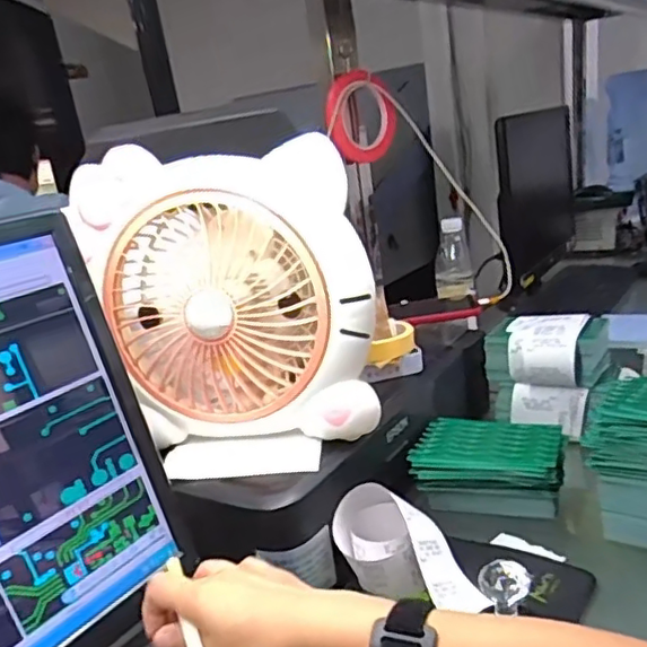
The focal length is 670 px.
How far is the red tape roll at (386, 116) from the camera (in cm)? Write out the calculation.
Edges: (360, 69), (360, 164)
Physical size: about 13.0 cm
Size in the image = 164 - 69 = 95 px
Distance = focal length * physical size / size in the image = 670 * 13.0 / 95 = 91.7 cm
